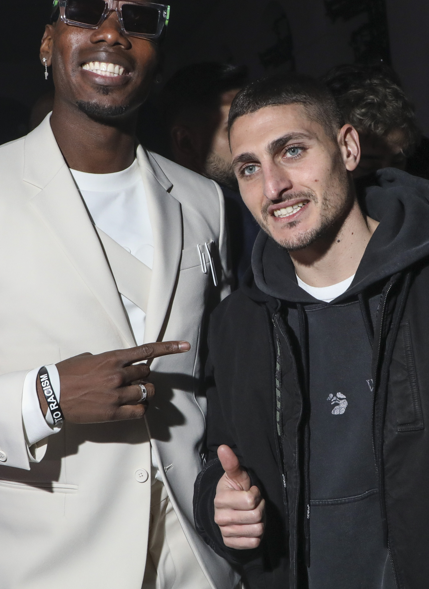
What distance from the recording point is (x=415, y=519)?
1.48 meters

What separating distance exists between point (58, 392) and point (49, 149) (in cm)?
69

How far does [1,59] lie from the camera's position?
11.5 m

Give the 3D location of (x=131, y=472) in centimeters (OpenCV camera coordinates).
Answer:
(-21, 45, 164)

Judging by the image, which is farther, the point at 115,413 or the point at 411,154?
the point at 411,154

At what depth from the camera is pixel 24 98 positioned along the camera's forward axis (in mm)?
11633

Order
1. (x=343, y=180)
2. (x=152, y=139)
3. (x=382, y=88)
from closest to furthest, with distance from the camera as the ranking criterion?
(x=343, y=180)
(x=382, y=88)
(x=152, y=139)

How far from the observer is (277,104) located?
72.9 inches

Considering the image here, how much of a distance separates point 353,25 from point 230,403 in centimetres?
721

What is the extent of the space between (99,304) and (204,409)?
0.46m

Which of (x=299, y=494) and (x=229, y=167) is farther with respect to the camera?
(x=229, y=167)

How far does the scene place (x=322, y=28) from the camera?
831 cm

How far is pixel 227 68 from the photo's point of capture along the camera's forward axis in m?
2.94

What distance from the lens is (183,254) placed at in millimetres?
1864

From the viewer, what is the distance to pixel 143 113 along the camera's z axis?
389 centimetres

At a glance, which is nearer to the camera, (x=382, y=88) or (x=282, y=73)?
(x=282, y=73)

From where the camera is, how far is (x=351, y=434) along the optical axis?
1620mm

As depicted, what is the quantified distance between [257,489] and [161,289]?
1.85ft

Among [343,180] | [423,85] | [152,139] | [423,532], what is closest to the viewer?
[423,532]

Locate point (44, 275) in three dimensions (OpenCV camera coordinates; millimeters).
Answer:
(-421, -46, 1624)

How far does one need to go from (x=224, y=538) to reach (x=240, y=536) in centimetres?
4

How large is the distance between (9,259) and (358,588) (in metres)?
1.18

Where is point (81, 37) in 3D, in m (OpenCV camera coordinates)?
(-0.37, -0.71, 1.82)
